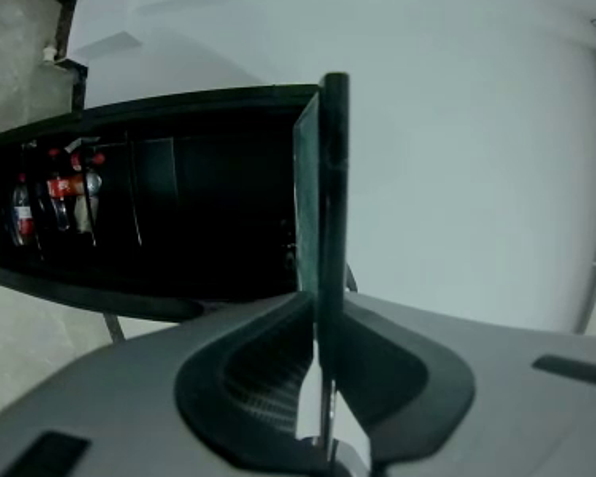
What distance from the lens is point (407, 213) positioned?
74.2 centimetres

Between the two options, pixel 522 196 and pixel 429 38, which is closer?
pixel 429 38

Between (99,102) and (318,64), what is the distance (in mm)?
811

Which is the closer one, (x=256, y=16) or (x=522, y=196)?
(x=256, y=16)

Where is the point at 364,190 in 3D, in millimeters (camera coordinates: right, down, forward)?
(209, -148, 719)

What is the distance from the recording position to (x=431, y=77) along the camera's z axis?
0.593 m

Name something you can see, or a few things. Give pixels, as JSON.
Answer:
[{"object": "thin glass shelf", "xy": [332, 175]}]

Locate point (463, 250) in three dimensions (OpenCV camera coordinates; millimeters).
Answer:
(603, 69, 782)

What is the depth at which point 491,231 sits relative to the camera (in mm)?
761

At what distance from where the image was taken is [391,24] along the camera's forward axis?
0.535 meters

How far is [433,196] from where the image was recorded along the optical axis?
72.3 cm

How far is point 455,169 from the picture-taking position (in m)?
0.693

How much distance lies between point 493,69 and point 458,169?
42.2 cm

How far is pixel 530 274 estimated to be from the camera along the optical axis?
2.701ft

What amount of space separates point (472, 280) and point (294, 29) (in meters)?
1.114

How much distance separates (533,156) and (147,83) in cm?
149.0

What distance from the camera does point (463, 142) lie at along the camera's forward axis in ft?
2.174
